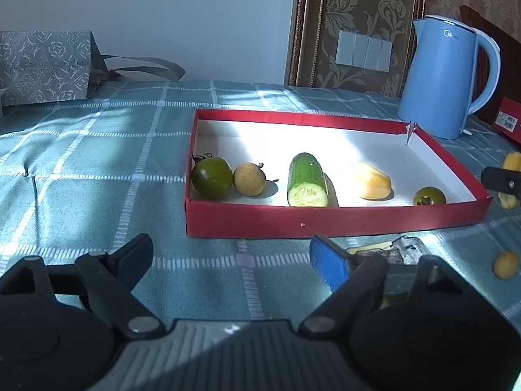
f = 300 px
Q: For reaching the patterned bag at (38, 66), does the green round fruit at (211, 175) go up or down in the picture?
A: Up
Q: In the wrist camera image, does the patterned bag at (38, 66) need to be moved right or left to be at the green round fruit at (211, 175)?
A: Right
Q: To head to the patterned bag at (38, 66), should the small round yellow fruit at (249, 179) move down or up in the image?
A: Up
